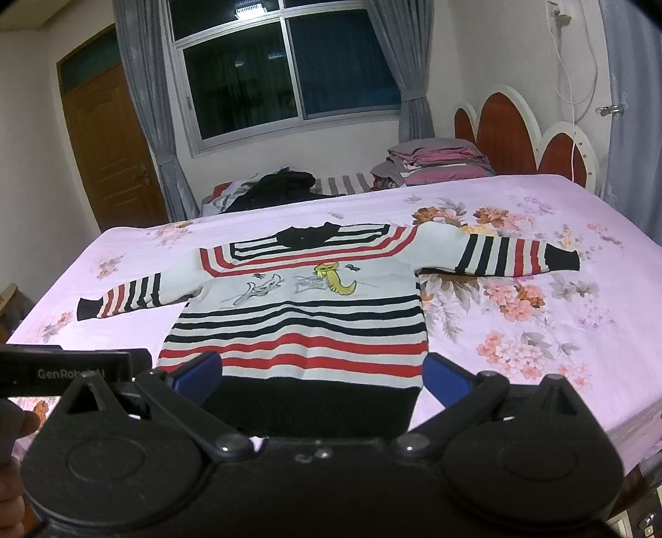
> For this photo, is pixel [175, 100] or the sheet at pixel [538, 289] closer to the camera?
the sheet at pixel [538, 289]
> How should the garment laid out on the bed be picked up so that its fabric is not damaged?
Gently, without stretching the knit.
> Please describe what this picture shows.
A striped long-sleeved sweater lies spread out on a bed with a pink floral sheet, in a bedroom with a window and grey curtains, with a black two-jawed gripper in the foreground.
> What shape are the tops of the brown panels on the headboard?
The tops of the panels are rounded, like arches.
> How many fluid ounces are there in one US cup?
Eight fluid ounces.
